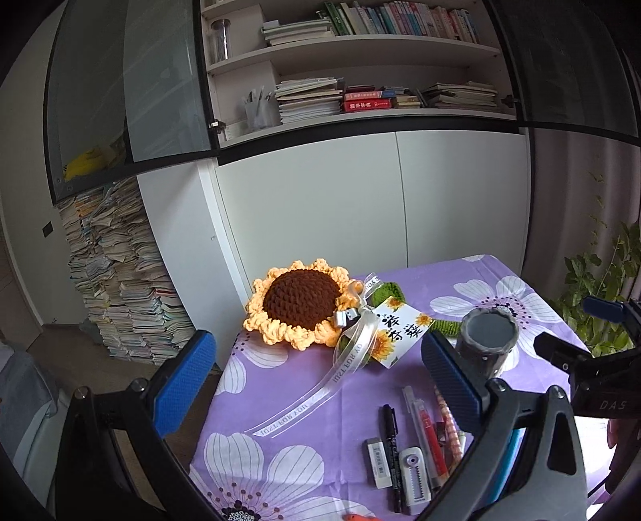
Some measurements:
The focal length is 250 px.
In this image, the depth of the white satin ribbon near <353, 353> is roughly 298 mm.
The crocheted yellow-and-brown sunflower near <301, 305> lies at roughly 374 mm from the camera.
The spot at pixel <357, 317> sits 358 mm from the camera.
